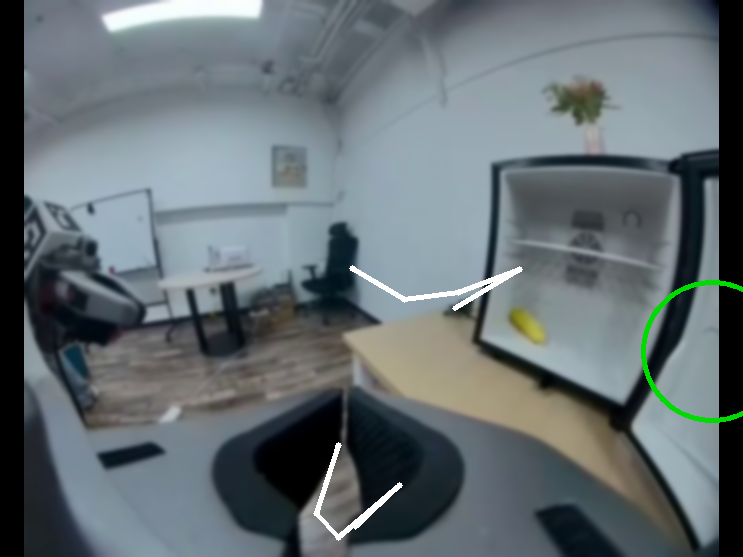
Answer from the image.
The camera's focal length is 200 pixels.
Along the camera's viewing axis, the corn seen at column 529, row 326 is 0.47 m out.
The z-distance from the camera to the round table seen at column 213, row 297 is 2.19 m.
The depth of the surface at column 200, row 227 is 1.92 m.
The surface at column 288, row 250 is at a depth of 2.59 m.
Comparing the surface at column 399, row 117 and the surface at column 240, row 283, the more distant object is the surface at column 240, row 283.
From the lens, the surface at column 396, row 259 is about 1.92 m away.
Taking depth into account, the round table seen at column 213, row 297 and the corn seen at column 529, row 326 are 3.03 m apart.
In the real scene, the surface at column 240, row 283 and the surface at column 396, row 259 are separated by 1.99 m, point to point.
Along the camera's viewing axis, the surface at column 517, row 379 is 0.40 m out.
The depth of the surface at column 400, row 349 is 0.54 m.
